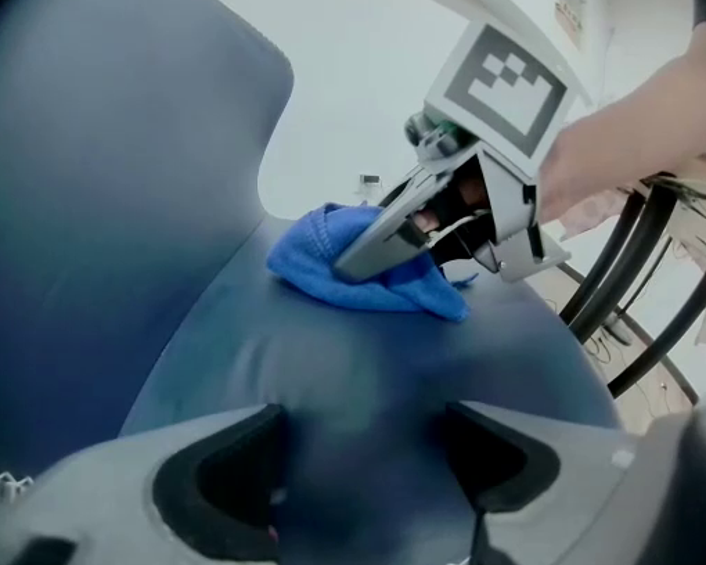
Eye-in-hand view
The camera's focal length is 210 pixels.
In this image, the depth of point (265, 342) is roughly 13.6 cm.
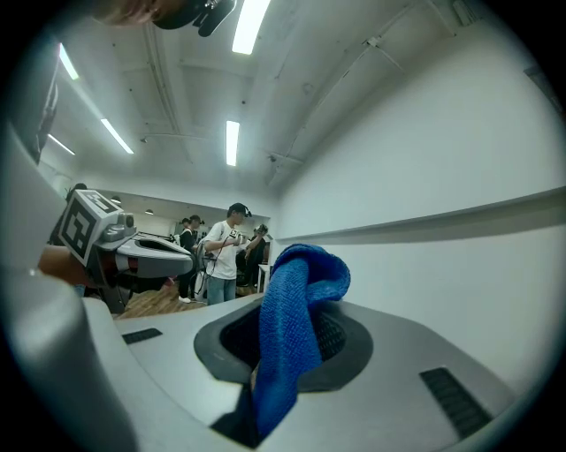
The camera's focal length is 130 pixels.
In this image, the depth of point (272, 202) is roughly 384.8 cm.
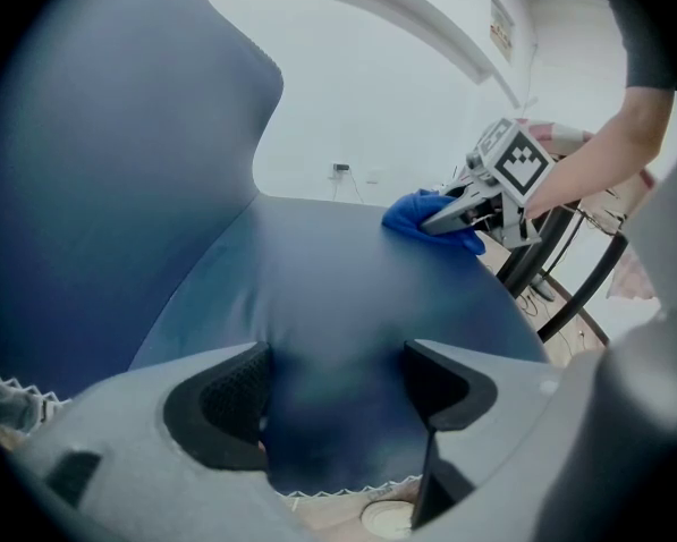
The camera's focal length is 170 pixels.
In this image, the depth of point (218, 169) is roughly 16.3 cm.
